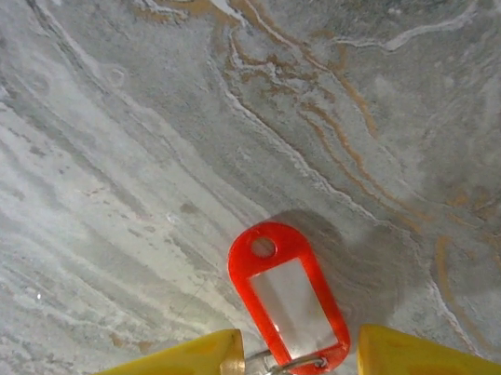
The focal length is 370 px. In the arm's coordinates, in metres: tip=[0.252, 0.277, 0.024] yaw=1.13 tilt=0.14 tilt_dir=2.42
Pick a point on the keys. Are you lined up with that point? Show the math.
Keys: at (289, 304)
Spot straight below the gripper: (300, 330)
Gap right in the image ≈ -0.003 m
Gap up in the image ≈ 0.009 m
Image right, in the arm's axes = (cos(yaw), sin(yaw)) = (cos(1.13), sin(1.13)) = (0.427, 0.904)
Image up, in the arm's axes = (-sin(yaw), cos(yaw)) = (-0.904, 0.427)
Move = gap right × image right + gap up × image up = -0.003 × (0.427, 0.904) + 0.009 × (-0.904, 0.427) = (-0.009, 0.001) m
Goal = tip + move = (0.252, 0.277) + (-0.009, 0.001) = (0.243, 0.278) m
Distance to move = √((-0.009)² + 0.001²) = 0.009 m
Lined up (within 0.02 m)? 0.009 < 0.02, so yes
